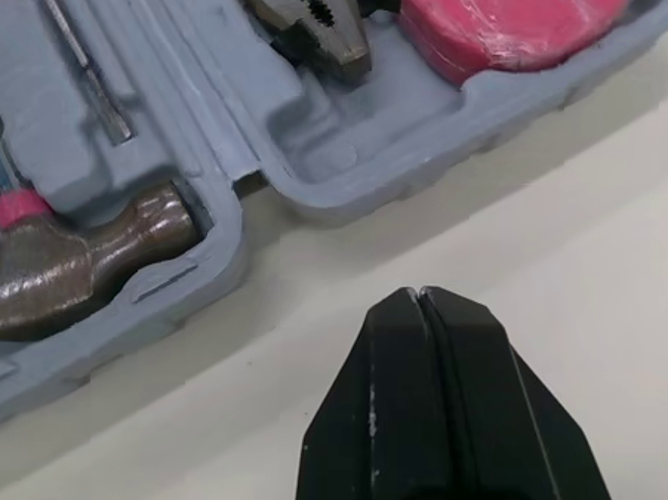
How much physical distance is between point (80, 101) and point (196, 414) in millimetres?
85

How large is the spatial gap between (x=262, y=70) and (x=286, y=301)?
6.0cm

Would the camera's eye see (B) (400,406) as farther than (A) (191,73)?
No

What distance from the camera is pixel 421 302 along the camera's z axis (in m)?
0.086

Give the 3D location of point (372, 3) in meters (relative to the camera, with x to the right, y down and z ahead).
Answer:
(0.010, -0.067, 0.157)

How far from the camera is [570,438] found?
62 mm

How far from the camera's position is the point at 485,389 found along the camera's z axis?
65 mm

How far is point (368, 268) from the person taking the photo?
0.468ft

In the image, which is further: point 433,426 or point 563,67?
point 563,67

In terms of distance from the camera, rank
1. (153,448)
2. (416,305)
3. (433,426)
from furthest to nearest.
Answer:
(153,448) → (416,305) → (433,426)

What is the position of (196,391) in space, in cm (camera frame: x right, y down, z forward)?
(-3.3, 3.4, 13.9)

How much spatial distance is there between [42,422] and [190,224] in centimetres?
5.9

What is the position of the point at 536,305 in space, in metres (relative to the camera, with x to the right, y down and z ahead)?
(0.049, 0.013, 0.136)

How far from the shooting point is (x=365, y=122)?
0.148m

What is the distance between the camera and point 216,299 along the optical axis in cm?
14.5

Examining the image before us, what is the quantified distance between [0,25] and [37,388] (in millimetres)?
101

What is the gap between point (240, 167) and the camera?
14.0 centimetres

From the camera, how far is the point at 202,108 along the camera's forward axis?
0.477 feet

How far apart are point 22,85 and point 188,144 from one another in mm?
51

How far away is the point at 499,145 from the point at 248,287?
74 millimetres

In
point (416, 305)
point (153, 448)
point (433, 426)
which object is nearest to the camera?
point (433, 426)

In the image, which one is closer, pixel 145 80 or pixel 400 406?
pixel 400 406

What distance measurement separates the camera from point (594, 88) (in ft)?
0.482
